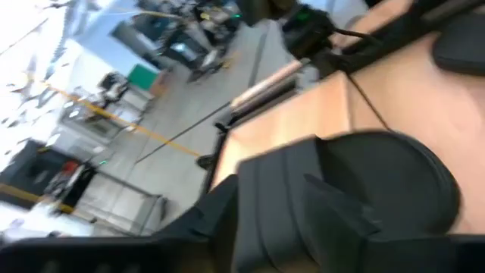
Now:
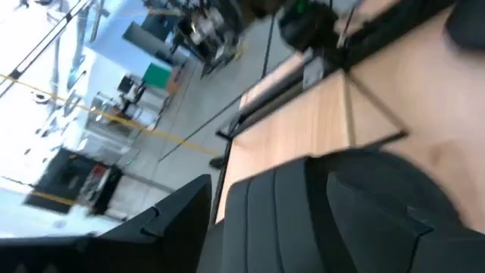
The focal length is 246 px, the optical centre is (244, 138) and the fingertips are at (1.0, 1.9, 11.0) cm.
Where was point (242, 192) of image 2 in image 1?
[251, 168]
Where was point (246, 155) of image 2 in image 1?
[242, 147]
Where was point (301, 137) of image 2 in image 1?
[302, 127]
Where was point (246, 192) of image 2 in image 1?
[256, 168]
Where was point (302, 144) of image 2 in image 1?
[306, 133]
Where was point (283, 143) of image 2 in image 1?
[283, 134]
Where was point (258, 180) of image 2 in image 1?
[268, 158]
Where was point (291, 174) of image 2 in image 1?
[303, 151]
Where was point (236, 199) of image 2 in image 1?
[245, 174]
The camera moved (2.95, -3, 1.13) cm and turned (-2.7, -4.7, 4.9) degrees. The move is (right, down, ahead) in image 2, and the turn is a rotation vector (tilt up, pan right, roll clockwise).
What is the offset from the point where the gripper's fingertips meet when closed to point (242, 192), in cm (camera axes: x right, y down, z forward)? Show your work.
In image 1: (251, 168)
Lens distortion: small
Corrected for the turn = (251, 168) rotated by (2.7, 4.7, -4.9) degrees = (273, 155)
Shift in y = 155 - 192 = -37 px
Pixels from centre = 155 - 138 = 17 px
Depth = (focal length × move down - pixels from centre × move ahead) / shift = (246 × (-3) - 17 × 1.13) / (-37) = (-738 - 19.21) / (-37) = -757.21 / (-37) = 20.5 cm
Right of the camera = (x - centre x) × depth / focal length = (242 - 244) × 20.5 / 246 = -0.2 cm
Down from the camera = (y - centre y) × depth / focal length = (192 - 138) × 20.5 / 246 = 4.5 cm
Offset = (right, down, depth) - fingertips = (-0.2, 4.5, 20.5) - (1.0, 1.9, 11.0) = (-1.2, 2.6, 9.5) cm
Would the fingertips close on that exact spot? no
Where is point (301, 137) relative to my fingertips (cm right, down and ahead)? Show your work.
In image 1: (302, 127)
Lens distortion: small
Corrected for the turn = (302, 127) rotated by (2.7, 4.7, -4.9) degrees = (322, 109)
Shift in y = 109 - 137 = -28 px
Pixels from centre = 109 - 138 = -29 px
Depth = (focal length × move down - pixels from centre × move ahead) / shift = (246 × (-3) - (-29) × 1.13) / (-28) = (-738 - (-32.77)) / (-28) = -705.23 / (-28) = 25.2 cm
Right of the camera = (x - centre x) × depth / focal length = (301 - 244) × 25.2 / 246 = 5.8 cm
Down from the camera = (y - centre y) × depth / focal length = (137 - 138) × 25.2 / 246 = -0.1 cm
Offset = (right, down, depth) - fingertips = (5.8, -0.1, 25.2) - (1.0, 1.9, 11.0) = (4.8, -2.0, 14.2) cm
Would the fingertips close on that exact spot? no
